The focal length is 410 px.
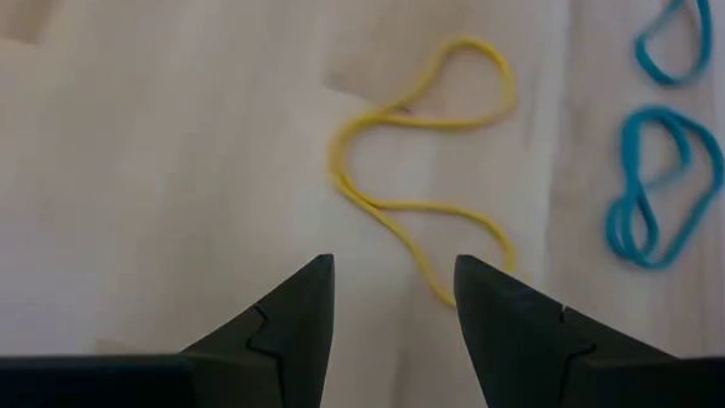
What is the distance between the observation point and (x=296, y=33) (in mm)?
143

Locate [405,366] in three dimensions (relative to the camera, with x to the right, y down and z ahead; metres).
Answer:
(0.014, 0.052, 0.130)

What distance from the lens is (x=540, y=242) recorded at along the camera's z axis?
149mm

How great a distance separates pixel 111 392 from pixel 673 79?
0.220 meters

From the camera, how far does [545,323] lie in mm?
68

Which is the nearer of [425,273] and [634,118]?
[425,273]

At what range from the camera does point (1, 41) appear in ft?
0.399

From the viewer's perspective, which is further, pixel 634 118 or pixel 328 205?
pixel 634 118

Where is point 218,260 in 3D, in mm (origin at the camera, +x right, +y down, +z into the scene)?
(-44, 17, 124)

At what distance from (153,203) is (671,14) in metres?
0.232

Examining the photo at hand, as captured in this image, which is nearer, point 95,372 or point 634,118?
point 95,372

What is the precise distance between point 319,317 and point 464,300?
3.7 centimetres

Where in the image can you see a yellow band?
[436,123]

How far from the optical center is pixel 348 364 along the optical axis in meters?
0.127

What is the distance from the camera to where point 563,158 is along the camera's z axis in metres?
0.158

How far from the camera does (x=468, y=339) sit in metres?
0.097

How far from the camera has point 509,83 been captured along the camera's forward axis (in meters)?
0.158

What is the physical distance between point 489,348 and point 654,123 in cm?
14.5
